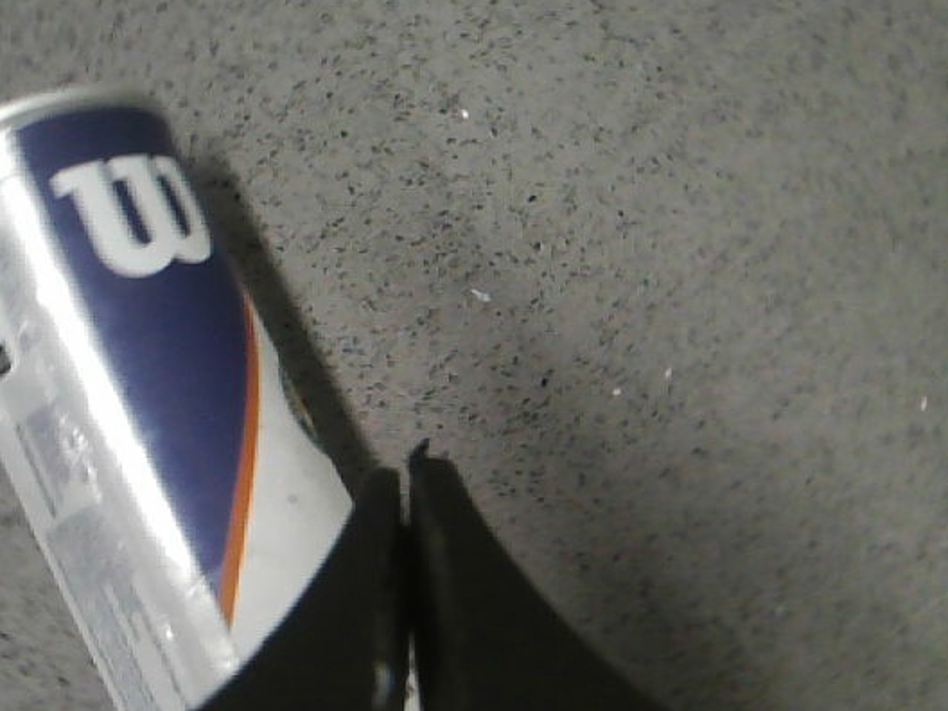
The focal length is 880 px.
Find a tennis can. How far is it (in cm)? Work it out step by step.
Location: (115, 401)
Edge pixels: (0, 459), (265, 330)
Size in pixels = √((265 − 0)² + (459 − 330)²) = 295 px
Actual size ≈ 6.6 cm
Depth = focal length × actual size / size in pixels = 880 × 6.6 / 295 = 19.7 cm
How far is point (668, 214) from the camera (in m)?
0.292
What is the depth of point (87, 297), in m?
0.190
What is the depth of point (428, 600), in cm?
8.6
